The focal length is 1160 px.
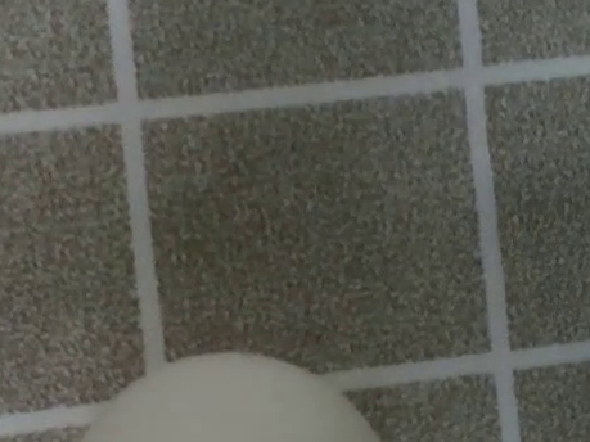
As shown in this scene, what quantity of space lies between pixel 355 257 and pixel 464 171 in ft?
0.07

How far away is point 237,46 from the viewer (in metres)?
0.16

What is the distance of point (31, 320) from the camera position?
0.15 m

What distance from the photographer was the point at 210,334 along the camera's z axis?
6.09 inches

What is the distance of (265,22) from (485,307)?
50 millimetres

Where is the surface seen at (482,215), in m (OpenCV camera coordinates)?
(0.026, -0.001, 0.166)

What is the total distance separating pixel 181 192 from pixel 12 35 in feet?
0.10

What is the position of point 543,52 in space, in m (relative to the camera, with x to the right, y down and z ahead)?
(0.034, -0.024, 0.169)

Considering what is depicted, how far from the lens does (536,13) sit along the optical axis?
16.9 cm

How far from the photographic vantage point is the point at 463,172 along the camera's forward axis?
0.542 feet

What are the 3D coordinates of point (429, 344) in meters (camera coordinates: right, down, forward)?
(0.018, 0.017, 0.163)

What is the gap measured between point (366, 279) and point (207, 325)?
0.076 feet

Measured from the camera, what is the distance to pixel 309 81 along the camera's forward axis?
0.16 m

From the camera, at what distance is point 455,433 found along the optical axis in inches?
6.44

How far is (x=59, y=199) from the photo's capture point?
0.491 ft

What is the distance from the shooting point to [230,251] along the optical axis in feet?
0.51

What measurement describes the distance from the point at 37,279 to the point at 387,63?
0.06 metres
